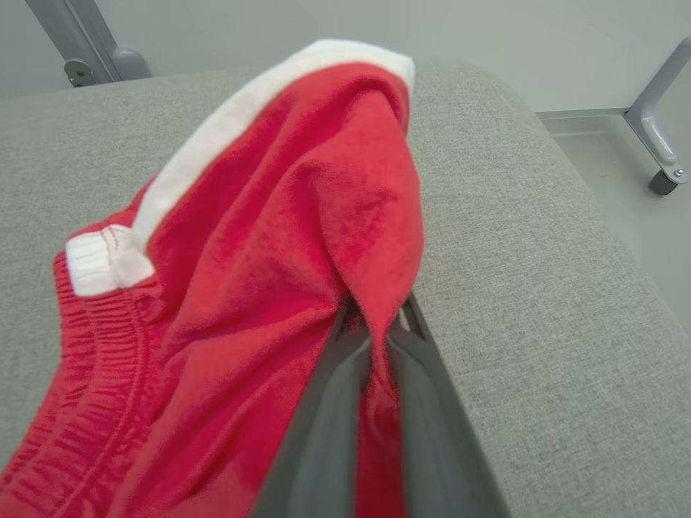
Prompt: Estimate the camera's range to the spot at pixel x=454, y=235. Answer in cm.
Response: 20.0

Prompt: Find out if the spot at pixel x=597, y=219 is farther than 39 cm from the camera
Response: No.

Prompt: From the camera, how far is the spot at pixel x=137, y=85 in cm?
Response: 25.5

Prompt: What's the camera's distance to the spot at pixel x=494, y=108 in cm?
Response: 27.4

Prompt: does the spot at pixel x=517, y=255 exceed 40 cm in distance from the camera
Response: No.

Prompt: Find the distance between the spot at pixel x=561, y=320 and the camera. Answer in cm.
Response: 17.9

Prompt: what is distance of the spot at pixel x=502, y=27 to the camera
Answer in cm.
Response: 56.3

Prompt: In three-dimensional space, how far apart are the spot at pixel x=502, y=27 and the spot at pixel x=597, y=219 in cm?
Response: 51.1

